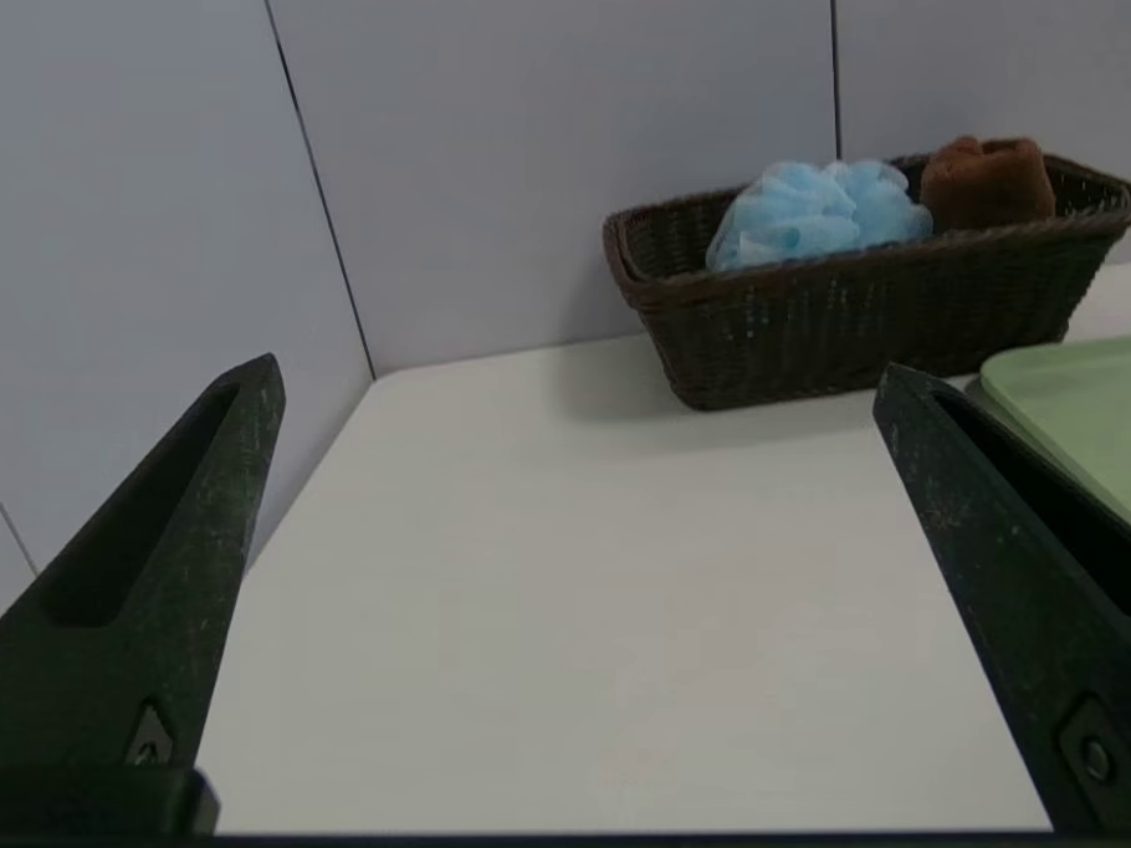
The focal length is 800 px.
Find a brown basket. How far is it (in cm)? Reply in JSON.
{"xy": [786, 330], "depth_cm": 47.4}
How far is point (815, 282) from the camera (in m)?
0.44
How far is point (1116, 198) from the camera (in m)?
0.45
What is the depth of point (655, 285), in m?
0.45
